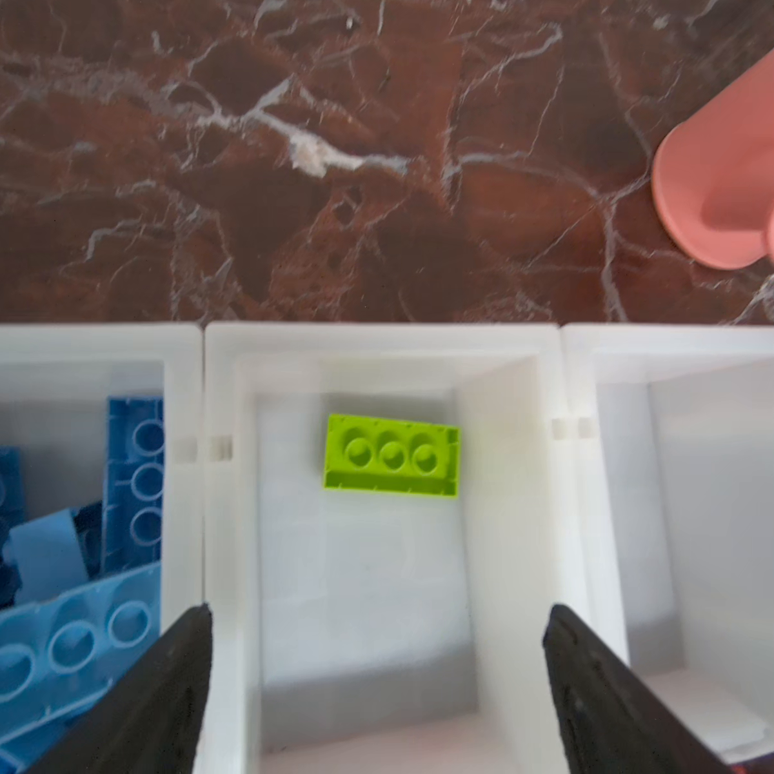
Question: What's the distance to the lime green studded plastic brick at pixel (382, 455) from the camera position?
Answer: 200 millimetres.

